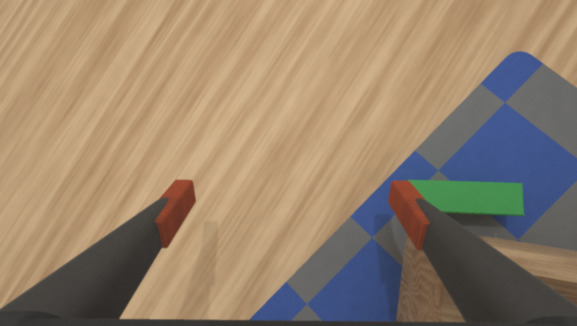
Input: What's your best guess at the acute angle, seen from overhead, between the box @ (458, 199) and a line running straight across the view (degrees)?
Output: 2°
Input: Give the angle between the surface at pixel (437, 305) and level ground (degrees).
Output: 90°
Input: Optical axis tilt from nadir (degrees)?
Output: 10°
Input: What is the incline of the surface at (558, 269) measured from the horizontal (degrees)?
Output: 0°
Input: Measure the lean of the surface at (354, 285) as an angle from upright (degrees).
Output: 90°
